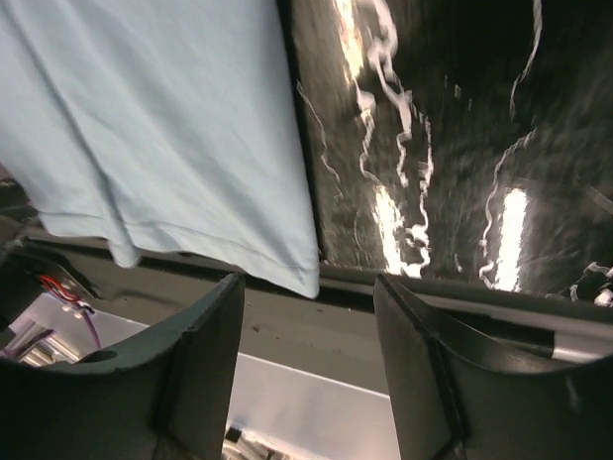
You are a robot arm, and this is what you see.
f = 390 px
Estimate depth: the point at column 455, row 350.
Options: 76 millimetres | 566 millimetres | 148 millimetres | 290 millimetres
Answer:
76 millimetres
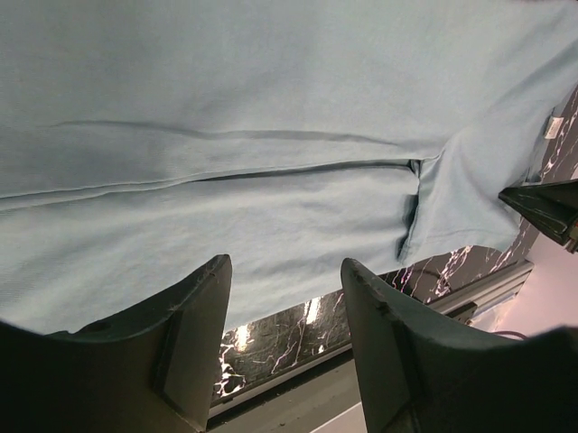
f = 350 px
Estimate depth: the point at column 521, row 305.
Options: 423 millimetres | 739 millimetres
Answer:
739 millimetres
